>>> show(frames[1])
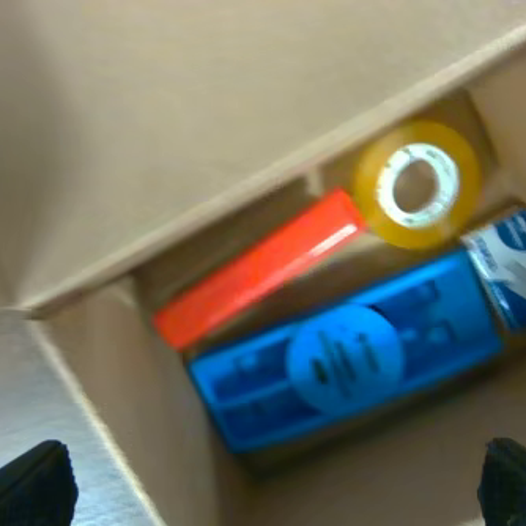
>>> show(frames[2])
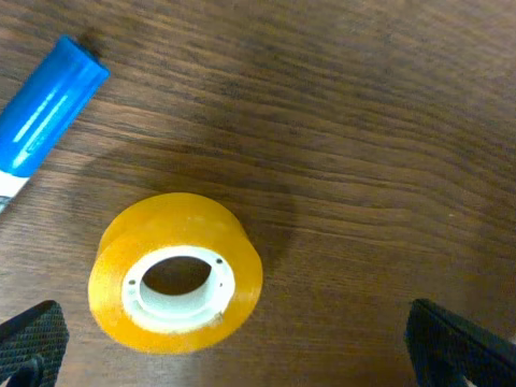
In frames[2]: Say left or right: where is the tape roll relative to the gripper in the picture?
left
